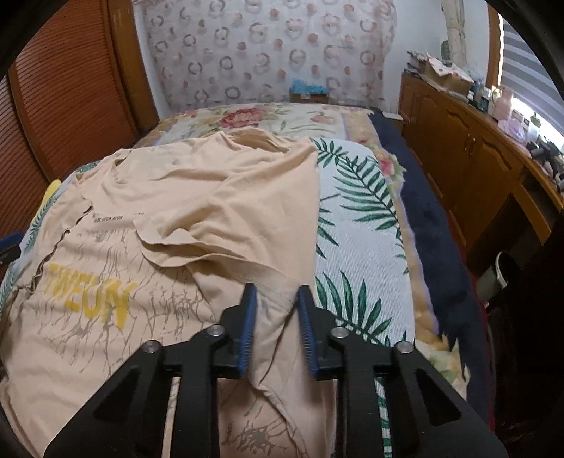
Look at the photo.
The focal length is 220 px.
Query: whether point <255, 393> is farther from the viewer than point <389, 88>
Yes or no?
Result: No.
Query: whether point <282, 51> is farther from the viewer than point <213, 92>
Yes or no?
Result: No.
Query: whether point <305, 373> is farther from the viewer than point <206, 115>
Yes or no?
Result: No.
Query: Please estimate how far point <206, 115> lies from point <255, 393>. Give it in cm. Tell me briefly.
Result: approx 140 centimeters
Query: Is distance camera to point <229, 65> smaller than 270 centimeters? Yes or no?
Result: Yes.
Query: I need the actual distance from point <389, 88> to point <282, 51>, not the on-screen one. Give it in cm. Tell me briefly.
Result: Looks like 100 centimeters.
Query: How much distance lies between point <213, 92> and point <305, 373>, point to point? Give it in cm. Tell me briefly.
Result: roughly 221 centimeters
